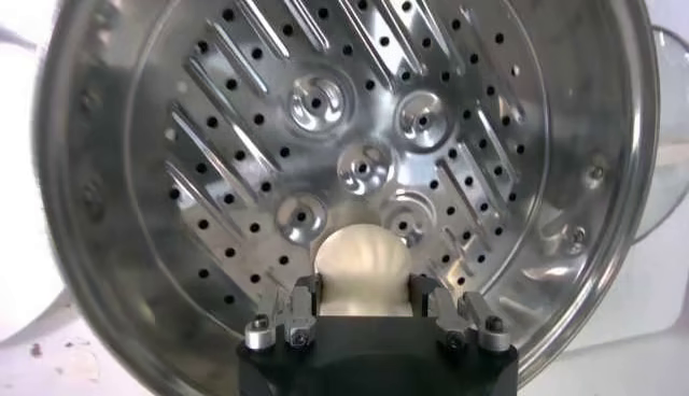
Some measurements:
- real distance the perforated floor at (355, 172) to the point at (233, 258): 0.098 m
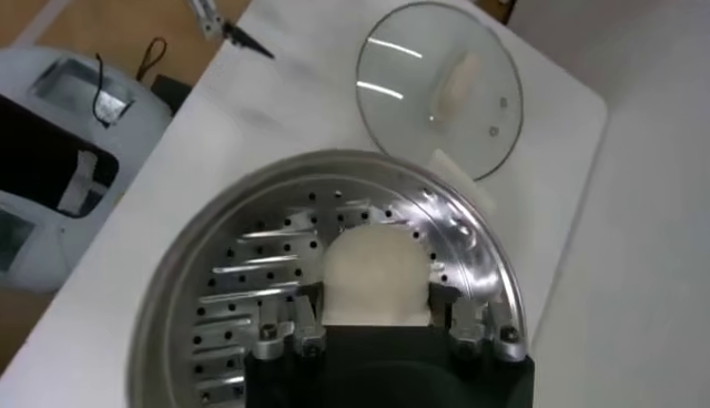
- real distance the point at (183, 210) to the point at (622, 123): 0.686 m
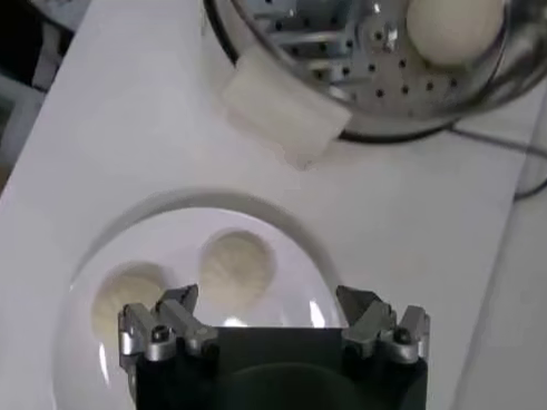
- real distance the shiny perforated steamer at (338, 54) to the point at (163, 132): 0.216 m
